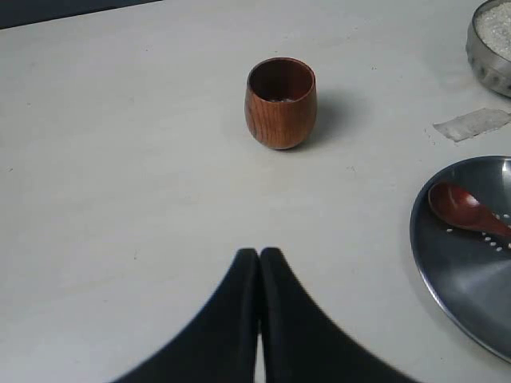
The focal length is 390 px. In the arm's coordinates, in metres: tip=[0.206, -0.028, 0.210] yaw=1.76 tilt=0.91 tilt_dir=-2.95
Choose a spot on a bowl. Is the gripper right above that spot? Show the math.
Bowl: at (490, 67)
Spot straight below the gripper: (254, 365)
Gap right in the picture ~ 0.258 m
Gap up in the picture ~ 0.296 m
Picture right, in the arm's axes = (cos(yaw), sin(yaw)) = (cos(1.76), sin(1.76)) = (-0.188, 0.982)
Picture up, in the arm's axes = (-sin(yaw), cos(yaw)) = (-0.982, -0.188)
Move = gap right * picture right + gap up * picture up = 0.258 * (-0.188, 0.982) + 0.296 * (-0.982, -0.188) = (-0.339, 0.198) m
Goal = tip + move = (0.206, -0.028) + (-0.339, 0.198) = (-0.133, 0.170) m
Distance to move = sqrt((-0.339)**2 + 0.198**2) = 0.393 m
Lined up (within 0.02 m)? 0.393 >= 0.02, so no
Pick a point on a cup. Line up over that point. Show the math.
Cup: at (281, 103)
Spot straight below the gripper: (254, 365)
Gap right in the picture ~ 0.023 m
Gap up in the picture ~ 0.207 m
Picture right, in the arm's axes = (cos(yaw), sin(yaw)) = (cos(1.76), sin(1.76)) = (-0.188, 0.982)
Picture up, in the arm's axes = (-sin(yaw), cos(yaw)) = (-0.982, -0.188)
Move = gap right * picture right + gap up * picture up = 0.023 * (-0.188, 0.982) + 0.207 * (-0.982, -0.188) = (-0.208, -0.016) m
Goal = tip + move = (0.206, -0.028) + (-0.208, -0.016) = (-0.002, -0.044) m
Distance to move = sqrt((-0.208)**2 + (-0.016)**2) = 0.209 m
Lined up to begin with (within 0.02 m)? 0.209 >= 0.02, so no
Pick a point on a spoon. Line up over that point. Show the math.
Spoon: at (451, 203)
Spot straight below the gripper: (254, 365)
Gap right in the picture ~ 0.181 m
Gap up in the picture ~ 0.134 m
Picture right, in the arm's axes = (cos(yaw), sin(yaw)) = (cos(1.76), sin(1.76)) = (-0.188, 0.982)
Picture up, in the arm's axes = (-sin(yaw), cos(yaw)) = (-0.982, -0.188)
Move = gap right * picture right + gap up * picture up = 0.181 * (-0.188, 0.982) + 0.134 * (-0.982, -0.188) = (-0.166, 0.153) m
Goal = tip + move = (0.206, -0.028) + (-0.166, 0.153) = (0.040, 0.125) m
Distance to move = sqrt((-0.166)**2 + 0.153**2) = 0.226 m
Lined up to begin with (within 0.02 m)? 0.226 >= 0.02, so no
